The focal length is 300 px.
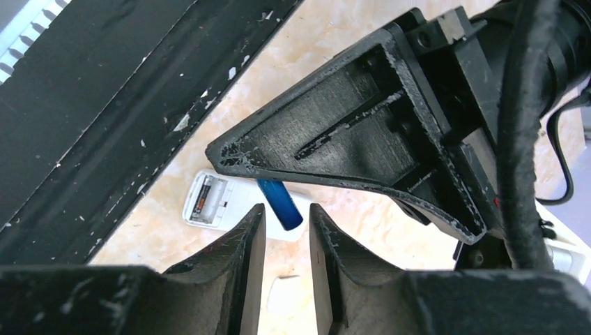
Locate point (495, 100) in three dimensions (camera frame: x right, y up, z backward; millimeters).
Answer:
(73, 26, -110)

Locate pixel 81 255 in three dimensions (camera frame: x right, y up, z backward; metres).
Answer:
(-0.181, -0.073, -0.253)

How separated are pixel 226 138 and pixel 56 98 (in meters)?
0.170

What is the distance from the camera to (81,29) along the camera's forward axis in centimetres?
20.3

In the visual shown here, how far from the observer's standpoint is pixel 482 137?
11.7cm

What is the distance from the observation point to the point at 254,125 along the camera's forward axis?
118 millimetres

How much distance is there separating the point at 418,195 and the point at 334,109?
5.2 cm

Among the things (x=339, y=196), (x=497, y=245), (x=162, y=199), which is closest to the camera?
(x=497, y=245)

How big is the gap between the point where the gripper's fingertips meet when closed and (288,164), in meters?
0.034

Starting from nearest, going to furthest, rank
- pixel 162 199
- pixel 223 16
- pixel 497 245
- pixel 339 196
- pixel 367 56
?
pixel 367 56, pixel 497 245, pixel 223 16, pixel 162 199, pixel 339 196

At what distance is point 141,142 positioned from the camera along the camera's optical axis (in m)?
0.246

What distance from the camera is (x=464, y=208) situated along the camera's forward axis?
12.7cm

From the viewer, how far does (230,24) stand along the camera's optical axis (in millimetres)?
249

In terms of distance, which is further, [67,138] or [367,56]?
[67,138]

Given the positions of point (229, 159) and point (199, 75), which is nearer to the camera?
point (229, 159)

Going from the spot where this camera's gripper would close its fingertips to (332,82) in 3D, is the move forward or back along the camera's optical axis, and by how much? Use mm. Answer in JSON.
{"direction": "back", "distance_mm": 29}

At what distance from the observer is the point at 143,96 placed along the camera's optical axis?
236mm

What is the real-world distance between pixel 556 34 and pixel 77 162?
0.298m

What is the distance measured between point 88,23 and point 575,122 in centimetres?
83.4

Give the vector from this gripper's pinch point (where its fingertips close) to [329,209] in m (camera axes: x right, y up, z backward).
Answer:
(0.046, -0.029, -0.223)

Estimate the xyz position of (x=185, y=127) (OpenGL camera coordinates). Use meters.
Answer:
(-0.096, 0.036, -0.260)

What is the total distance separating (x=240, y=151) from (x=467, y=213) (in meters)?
0.099

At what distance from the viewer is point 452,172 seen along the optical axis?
12.2cm

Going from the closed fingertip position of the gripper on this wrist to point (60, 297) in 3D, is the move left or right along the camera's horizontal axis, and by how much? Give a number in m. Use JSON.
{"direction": "left", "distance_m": 0.021}

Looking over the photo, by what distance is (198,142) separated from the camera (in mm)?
271

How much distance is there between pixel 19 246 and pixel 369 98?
277mm

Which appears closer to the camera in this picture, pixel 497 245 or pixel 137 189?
pixel 497 245
